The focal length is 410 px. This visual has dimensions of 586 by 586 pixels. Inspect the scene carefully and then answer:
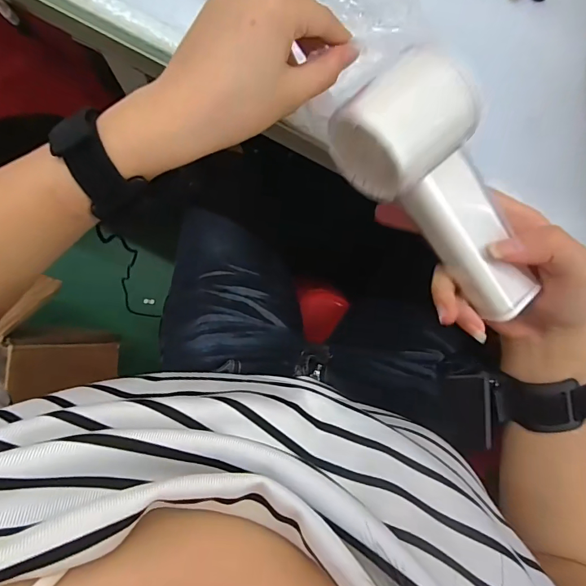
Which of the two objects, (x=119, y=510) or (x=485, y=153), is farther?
(x=485, y=153)

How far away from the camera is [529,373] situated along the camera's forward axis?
283 millimetres

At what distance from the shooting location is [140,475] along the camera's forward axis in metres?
0.16

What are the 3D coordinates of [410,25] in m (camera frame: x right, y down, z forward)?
(0.078, -0.180, 0.280)

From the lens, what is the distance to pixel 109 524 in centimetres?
13.9

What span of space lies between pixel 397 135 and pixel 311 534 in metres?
0.18

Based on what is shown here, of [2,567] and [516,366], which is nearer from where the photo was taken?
[2,567]

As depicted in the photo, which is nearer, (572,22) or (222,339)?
(572,22)

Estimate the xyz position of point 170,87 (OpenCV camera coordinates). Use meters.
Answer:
(-0.062, -0.103, 0.204)

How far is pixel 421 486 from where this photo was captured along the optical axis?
202 mm

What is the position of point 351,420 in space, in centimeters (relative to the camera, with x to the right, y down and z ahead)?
(3.2, 7.0, 22.8)

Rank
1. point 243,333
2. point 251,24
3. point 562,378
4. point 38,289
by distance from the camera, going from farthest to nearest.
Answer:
point 38,289
point 243,333
point 562,378
point 251,24

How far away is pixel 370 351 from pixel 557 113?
30.6 cm

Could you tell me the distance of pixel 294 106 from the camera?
0.22 metres

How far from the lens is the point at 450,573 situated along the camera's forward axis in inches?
6.75

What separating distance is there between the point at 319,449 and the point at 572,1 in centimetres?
37.2

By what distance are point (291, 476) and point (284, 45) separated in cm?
19.7

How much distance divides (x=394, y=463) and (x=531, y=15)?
1.100 feet

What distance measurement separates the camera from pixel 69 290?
912 millimetres

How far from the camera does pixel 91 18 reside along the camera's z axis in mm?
281

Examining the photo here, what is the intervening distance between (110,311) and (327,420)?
34.34 inches

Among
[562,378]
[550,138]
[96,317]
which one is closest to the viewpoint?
[562,378]

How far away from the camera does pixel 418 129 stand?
204mm
